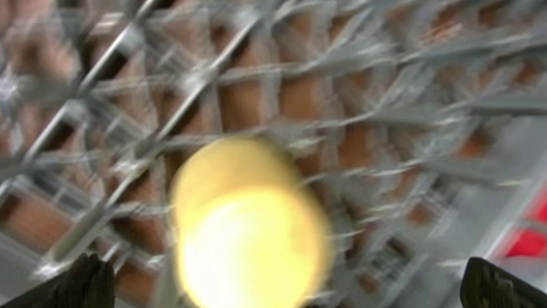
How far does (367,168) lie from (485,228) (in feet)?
0.292

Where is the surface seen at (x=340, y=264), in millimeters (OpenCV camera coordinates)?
(49, 81, 261)

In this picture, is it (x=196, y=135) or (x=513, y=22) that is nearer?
(x=196, y=135)

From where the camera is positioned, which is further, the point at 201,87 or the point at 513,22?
the point at 513,22

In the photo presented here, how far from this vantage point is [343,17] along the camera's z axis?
0.230 metres

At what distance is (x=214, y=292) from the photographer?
0.131 metres

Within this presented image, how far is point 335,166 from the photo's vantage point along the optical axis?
254 millimetres

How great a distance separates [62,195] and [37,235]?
0.108ft

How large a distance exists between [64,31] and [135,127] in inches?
2.58

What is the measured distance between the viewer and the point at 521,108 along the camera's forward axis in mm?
207

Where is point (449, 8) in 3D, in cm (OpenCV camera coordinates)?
(12.5, -10.4, 24.6)

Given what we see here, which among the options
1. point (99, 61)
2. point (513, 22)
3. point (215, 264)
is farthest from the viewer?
point (513, 22)

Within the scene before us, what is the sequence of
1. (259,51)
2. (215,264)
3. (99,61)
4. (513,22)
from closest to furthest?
(215,264), (99,61), (259,51), (513,22)

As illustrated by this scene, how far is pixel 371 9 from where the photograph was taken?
230 mm

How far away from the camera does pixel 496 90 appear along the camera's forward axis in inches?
10.37

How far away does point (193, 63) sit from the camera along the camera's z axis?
22.3 centimetres

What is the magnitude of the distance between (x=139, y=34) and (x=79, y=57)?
0.037 metres

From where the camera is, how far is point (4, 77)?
211 mm

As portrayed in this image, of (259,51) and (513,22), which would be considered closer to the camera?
(259,51)

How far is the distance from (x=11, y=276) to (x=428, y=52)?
0.923ft

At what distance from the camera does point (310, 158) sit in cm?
25.2

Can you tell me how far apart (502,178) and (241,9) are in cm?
17.9

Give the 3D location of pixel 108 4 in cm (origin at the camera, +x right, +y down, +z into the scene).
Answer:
(-9.5, -8.6, 20.9)
